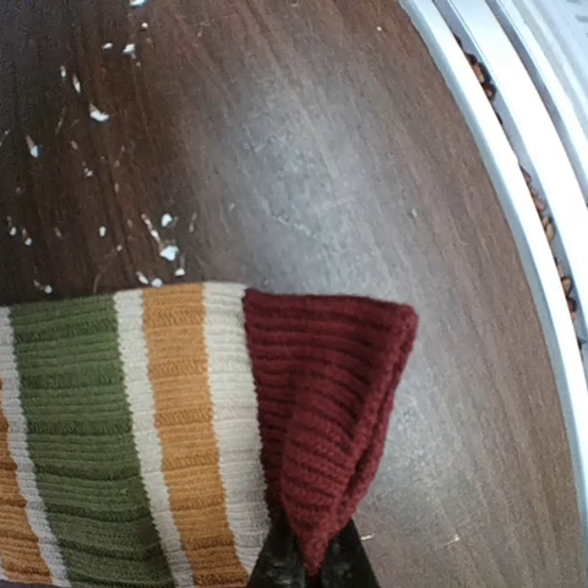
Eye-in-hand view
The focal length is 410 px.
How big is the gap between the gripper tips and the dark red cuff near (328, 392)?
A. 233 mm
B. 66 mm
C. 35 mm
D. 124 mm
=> C.
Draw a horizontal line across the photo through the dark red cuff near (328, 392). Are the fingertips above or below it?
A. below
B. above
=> A.
